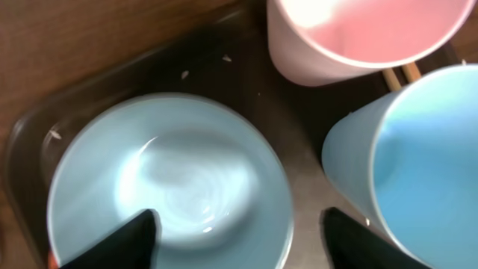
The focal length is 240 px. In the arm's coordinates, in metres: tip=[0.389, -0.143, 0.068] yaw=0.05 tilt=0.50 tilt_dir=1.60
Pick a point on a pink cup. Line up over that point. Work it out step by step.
Pink cup: at (339, 39)
Where the gripper would land: (238, 188)
Error right in the picture ≈ 0.068 m
Error up in the picture ≈ 0.102 m
Picture right, in the arm's axes = (cos(yaw), sin(yaw)) = (cos(0.05), sin(0.05)) = (0.999, 0.050)
Picture up, in the arm's axes = (-sin(yaw), cos(yaw)) = (-0.050, 0.999)
Move = error right × picture right + error up × picture up = 0.068 × (0.999, 0.050) + 0.102 × (-0.050, 0.999) = (0.063, 0.105) m
New position = tip + move = (0.389, -0.143) + (0.063, 0.105) = (0.452, -0.038) m
Distance to move = √(0.063² + 0.105²) = 0.122 m
Lined up before the move (within 0.02 m)? 0.122 ≥ 0.02, so no
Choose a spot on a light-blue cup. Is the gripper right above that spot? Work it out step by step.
Light-blue cup: at (400, 150)
Where the gripper would land: (238, 188)
Error right in the picture ≈ 0.105 m
Error up in the picture ≈ 0.027 m
Picture right, in the arm's axes = (cos(yaw), sin(yaw)) = (cos(0.05), sin(0.05)) = (0.999, 0.050)
Picture up, in the arm's axes = (-sin(yaw), cos(yaw)) = (-0.050, 0.999)
Move = error right × picture right + error up × picture up = 0.105 × (0.999, 0.050) + 0.027 × (-0.050, 0.999) = (0.104, 0.032) m
New position = tip + move = (0.389, -0.143) + (0.104, 0.032) = (0.493, -0.111) m
Distance to move = √(0.104² + 0.032²) = 0.109 m
Lined up (within 0.02 m)? 0.109 ≥ 0.02, so no
